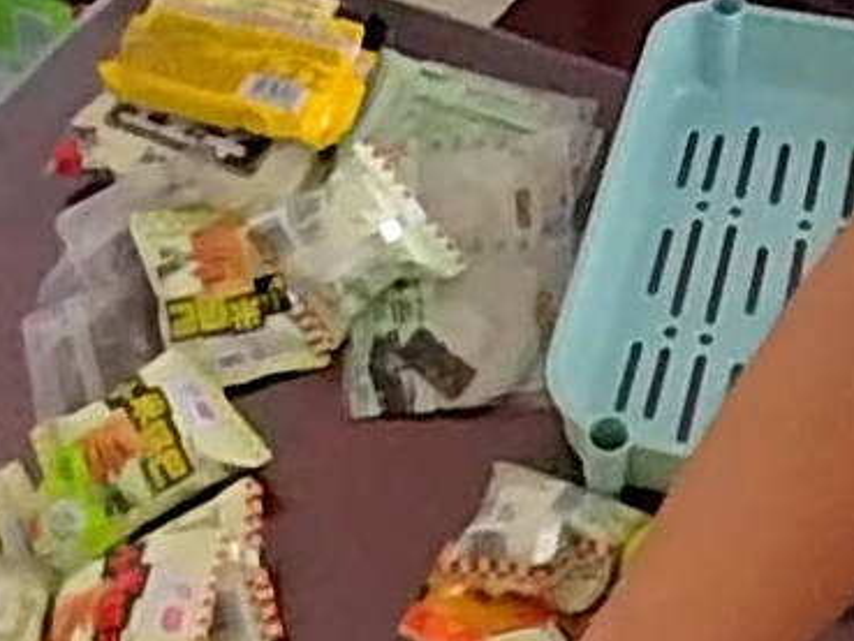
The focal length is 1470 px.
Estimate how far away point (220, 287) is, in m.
0.864
